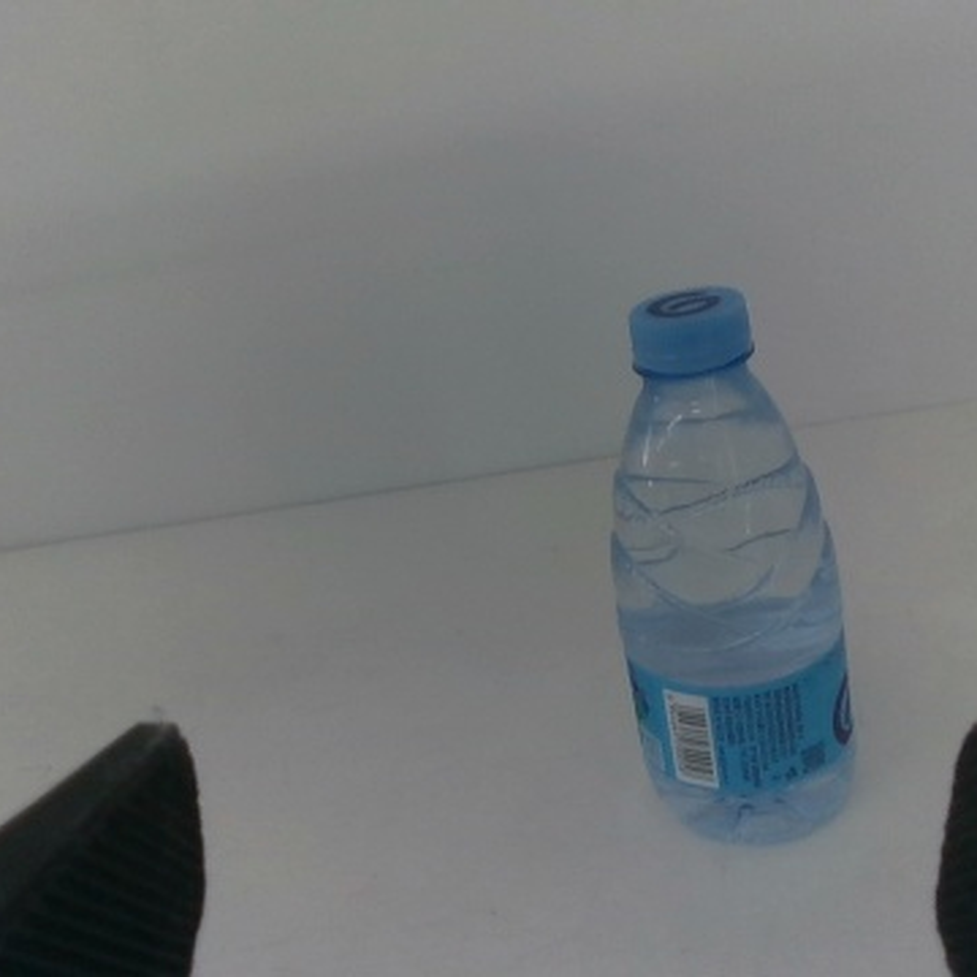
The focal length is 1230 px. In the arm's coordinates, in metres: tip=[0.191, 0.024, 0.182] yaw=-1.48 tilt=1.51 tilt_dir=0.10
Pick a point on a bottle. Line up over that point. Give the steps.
Bottle: pixel (720, 541)
Spot straight below the gripper: below the image
Offset right in the image ≈ 0.037 m
Offset up in the image ≈ 0.199 m
Image right, in the arm's axes = (cos(yaw), sin(yaw)) = (cos(-1.48), sin(-1.48)) = (0.091, -0.996)
Image up, in the arm's axes = (-sin(yaw), cos(yaw)) = (0.996, 0.091)
Move = offset right · image right + offset up · image up = 0.037 · (0.091, -0.996) + 0.199 · (0.996, 0.091) = (0.202, -0.019) m
Goal = tip + move = (0.191, 0.024) + (0.202, -0.019) = (0.393, 0.005) m
Length of the move = √(0.202² + (-0.019)²) = 0.203 m
Lined up before moving (within 0.02 m)? 0.203 ≥ 0.02, so no
